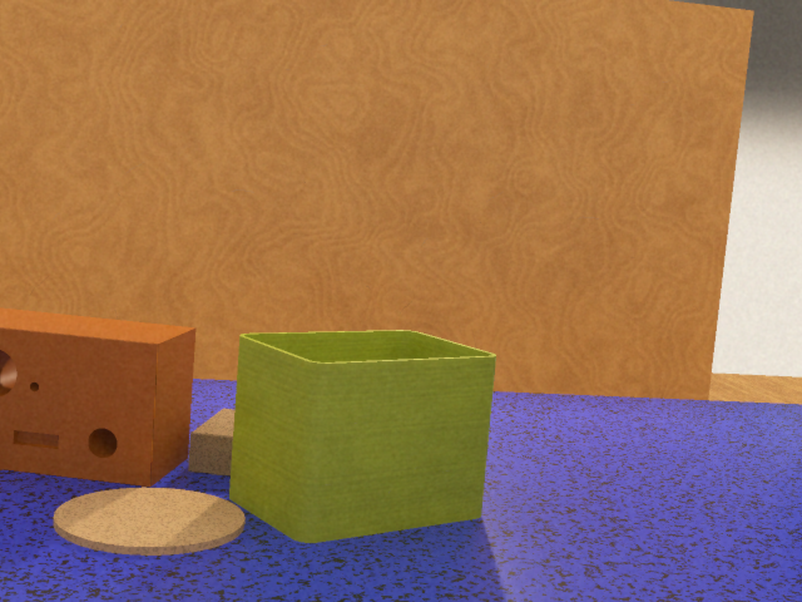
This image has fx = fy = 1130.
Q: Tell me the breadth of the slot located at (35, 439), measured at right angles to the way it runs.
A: 0.008 m.
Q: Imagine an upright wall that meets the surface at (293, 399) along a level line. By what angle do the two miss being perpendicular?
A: 90°.
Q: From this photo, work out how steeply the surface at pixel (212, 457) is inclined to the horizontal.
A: 90°.
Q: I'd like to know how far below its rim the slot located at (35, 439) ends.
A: 0.005 m.
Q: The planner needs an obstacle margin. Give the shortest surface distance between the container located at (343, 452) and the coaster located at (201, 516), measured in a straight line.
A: 0.007 m.
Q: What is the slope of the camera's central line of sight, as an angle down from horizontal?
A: 7°.
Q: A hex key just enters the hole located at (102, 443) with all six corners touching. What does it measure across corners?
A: 0.017 m.
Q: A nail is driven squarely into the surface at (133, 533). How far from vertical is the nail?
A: 0°.
